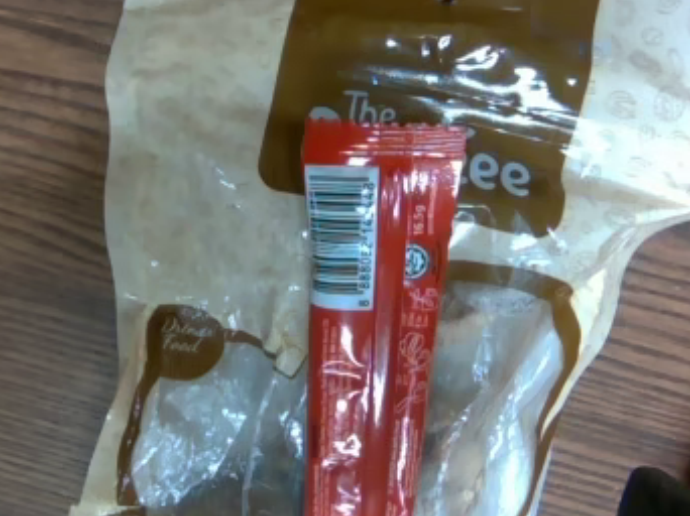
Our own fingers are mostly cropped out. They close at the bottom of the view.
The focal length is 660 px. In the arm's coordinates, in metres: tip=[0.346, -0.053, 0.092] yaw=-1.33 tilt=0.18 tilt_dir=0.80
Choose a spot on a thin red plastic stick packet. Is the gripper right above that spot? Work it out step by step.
Thin red plastic stick packet: pixel (384, 170)
Where the gripper would land: (283, 324)
Error right in the image ~ 0.021 m
Error up in the image ~ 0.040 m
Image right, in the arm's axes = (cos(yaw), sin(yaw)) = (cos(-1.33), sin(-1.33)) = (0.238, -0.971)
Image up, in the arm's axes = (-sin(yaw), cos(yaw)) = (0.971, 0.238)
Move = error right * image right + error up * image up = 0.021 * (0.238, -0.971) + 0.040 * (0.971, 0.238) = (0.044, -0.011) m
Goal = tip + move = (0.346, -0.053) + (0.044, -0.011) = (0.390, -0.064) m
Length of the move = sqrt(0.044**2 + (-0.011)**2) = 0.045 m
Lined up (within 0.02 m)? 0.045 >= 0.02, so no
